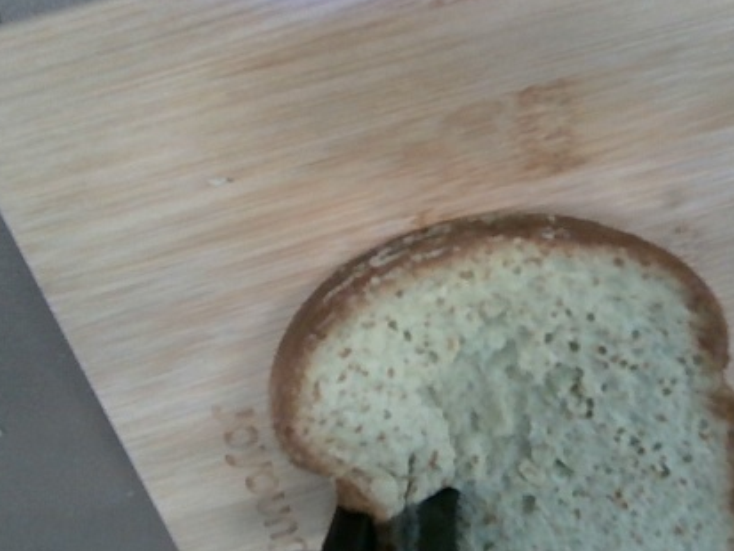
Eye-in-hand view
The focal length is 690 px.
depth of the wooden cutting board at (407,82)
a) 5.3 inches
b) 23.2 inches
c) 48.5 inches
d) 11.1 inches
a
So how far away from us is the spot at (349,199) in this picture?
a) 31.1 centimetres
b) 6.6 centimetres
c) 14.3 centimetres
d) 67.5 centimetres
c
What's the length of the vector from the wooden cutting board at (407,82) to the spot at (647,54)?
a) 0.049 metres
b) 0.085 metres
a
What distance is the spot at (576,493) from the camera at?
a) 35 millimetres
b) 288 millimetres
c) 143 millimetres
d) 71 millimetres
c
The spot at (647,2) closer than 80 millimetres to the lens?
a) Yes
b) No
b
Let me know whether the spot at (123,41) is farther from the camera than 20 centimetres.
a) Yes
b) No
b
